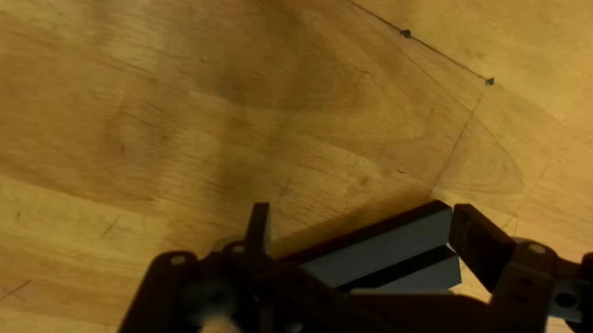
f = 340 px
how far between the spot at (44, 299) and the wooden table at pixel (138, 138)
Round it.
11 centimetres

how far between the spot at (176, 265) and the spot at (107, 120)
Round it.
11 centimetres

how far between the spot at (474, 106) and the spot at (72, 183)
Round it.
24 centimetres

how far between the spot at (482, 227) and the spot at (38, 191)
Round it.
21 centimetres

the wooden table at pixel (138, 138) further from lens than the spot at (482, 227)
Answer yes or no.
Yes

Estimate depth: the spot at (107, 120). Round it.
17 centimetres

